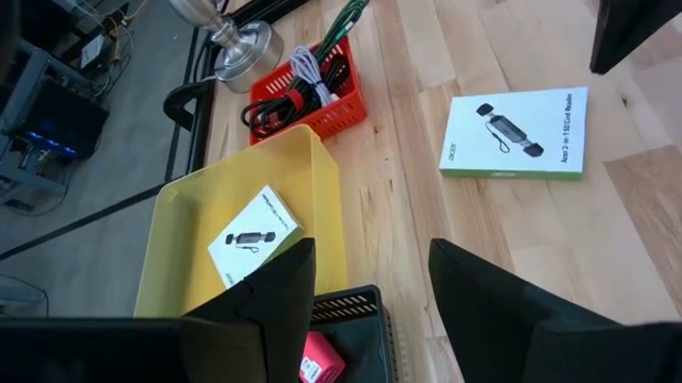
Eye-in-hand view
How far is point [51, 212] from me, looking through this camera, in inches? 115.6 inches
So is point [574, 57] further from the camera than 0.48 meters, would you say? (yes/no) no
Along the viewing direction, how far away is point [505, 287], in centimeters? 7.1 centimeters
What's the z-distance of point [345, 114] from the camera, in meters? 0.403 meters
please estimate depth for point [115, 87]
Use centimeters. 335.1 centimeters
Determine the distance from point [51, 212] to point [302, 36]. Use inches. 135.0 inches
